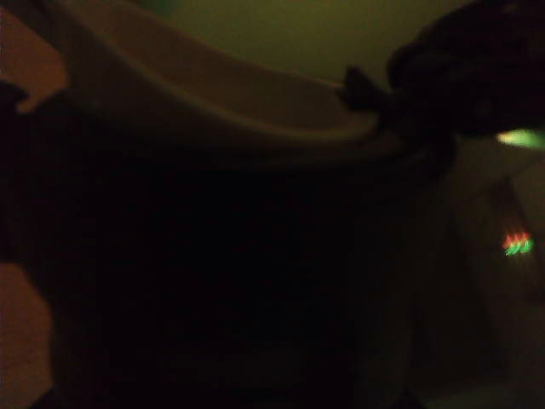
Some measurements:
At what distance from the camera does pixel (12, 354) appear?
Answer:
Around 0.349 metres.
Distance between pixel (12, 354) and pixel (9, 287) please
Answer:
Around 0.062 metres.
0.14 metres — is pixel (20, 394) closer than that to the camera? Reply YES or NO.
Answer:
NO.
